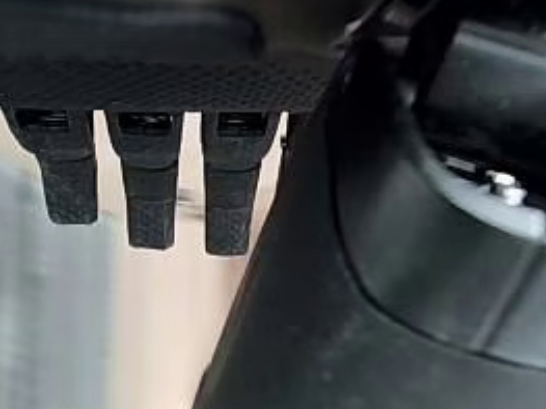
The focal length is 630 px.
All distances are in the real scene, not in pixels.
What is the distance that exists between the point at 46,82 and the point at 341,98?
43 mm

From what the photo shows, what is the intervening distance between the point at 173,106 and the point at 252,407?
0.150 ft

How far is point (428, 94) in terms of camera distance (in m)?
0.063

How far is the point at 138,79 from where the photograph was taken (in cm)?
8.6

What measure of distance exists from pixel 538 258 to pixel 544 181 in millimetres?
12

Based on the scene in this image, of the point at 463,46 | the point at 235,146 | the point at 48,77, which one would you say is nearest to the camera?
the point at 463,46

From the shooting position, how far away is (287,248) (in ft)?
0.226

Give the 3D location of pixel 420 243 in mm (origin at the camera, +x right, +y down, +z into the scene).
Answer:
(14, 4, 61)

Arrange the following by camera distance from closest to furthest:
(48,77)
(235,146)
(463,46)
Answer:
1. (463,46)
2. (48,77)
3. (235,146)

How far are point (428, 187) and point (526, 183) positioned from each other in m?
0.015

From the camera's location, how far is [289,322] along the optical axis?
0.069 m

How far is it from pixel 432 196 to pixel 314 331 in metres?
0.019

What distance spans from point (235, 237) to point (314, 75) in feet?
0.299

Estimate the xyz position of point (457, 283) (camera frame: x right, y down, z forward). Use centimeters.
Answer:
(1.7, 0.8, 6.2)

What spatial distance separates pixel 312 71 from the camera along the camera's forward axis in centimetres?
8.2

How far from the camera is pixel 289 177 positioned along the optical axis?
71 mm

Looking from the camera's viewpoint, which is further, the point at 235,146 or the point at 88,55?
the point at 235,146

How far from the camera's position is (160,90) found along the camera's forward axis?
0.291 feet

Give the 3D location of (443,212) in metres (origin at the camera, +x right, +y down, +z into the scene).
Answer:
(0.015, 0.001, 0.060)

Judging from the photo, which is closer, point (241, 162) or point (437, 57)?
point (437, 57)

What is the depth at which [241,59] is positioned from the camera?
0.218 ft

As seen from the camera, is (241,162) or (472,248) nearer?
(472,248)

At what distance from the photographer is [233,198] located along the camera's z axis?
0.152 meters
